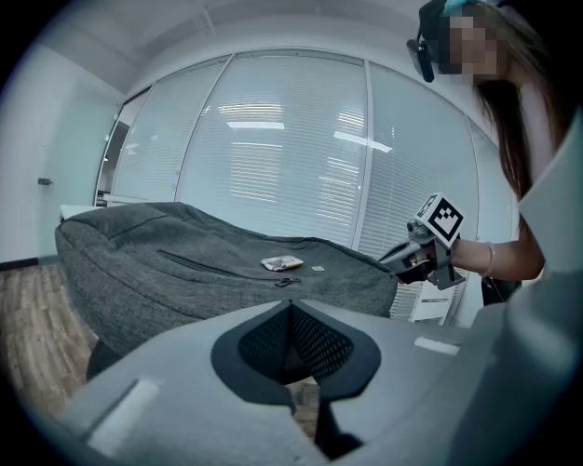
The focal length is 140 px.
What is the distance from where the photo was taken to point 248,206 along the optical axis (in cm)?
72.3

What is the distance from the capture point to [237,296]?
112 mm

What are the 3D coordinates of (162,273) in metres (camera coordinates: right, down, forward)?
(-0.104, 0.033, 0.086)

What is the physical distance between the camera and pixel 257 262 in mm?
223

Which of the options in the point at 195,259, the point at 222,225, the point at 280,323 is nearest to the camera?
the point at 280,323

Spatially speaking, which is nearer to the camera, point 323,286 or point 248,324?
point 248,324

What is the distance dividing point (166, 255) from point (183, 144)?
3.463 feet

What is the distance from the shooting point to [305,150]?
68.9 centimetres

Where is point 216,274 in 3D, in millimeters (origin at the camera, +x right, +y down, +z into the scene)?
(-72, 40, 122)

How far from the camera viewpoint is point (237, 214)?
2.389ft

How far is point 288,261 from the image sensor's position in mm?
243

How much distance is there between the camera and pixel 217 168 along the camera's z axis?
721mm

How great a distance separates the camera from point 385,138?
65.0cm

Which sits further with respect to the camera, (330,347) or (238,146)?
(238,146)

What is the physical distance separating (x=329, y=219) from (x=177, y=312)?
0.701 m

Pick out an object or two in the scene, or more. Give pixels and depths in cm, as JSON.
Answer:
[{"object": "grey backpack", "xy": [178, 268], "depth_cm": 10.7}]

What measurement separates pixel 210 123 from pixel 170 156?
0.367 m

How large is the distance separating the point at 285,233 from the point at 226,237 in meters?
0.443
